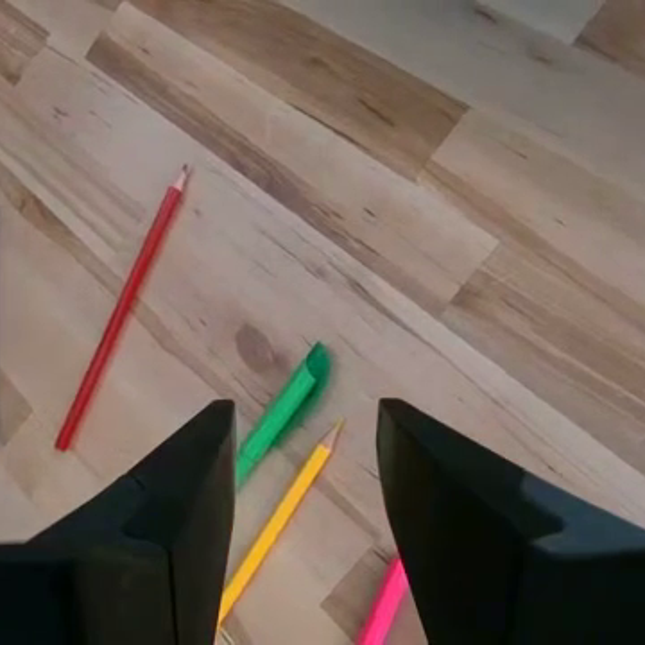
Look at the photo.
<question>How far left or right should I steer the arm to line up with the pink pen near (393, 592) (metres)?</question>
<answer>right 0.046 metres</answer>
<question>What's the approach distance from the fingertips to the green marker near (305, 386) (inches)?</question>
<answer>about 5.8 inches</answer>
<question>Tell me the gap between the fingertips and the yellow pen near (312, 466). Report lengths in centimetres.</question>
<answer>about 16.5 centimetres</answer>
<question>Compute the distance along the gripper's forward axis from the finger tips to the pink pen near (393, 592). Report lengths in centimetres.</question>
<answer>about 9.4 centimetres</answer>
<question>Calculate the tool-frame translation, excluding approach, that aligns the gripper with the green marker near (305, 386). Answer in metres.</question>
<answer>right 0.011 metres and down 0.065 metres</answer>
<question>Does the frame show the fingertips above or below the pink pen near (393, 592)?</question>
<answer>above</answer>
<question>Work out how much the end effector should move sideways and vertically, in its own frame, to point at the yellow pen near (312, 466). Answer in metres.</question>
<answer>right 0.014 metres and down 0.099 metres</answer>
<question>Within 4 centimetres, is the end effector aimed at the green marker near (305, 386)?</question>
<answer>nope</answer>
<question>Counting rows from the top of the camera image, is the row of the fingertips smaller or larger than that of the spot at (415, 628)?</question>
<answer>smaller</answer>
